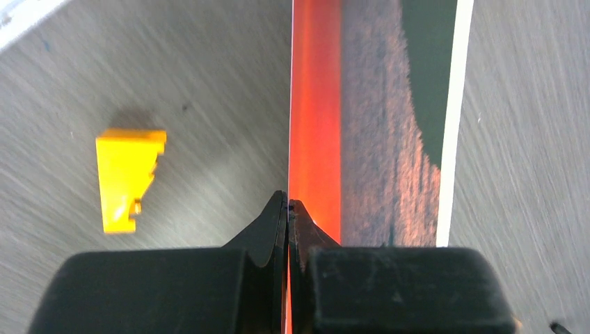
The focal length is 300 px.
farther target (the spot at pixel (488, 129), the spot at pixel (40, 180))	The spot at pixel (488, 129).
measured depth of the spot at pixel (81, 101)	196 millimetres.
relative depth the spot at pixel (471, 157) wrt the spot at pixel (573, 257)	-138 millimetres.
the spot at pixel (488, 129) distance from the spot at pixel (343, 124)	200 millimetres.
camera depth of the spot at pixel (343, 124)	228 millimetres.
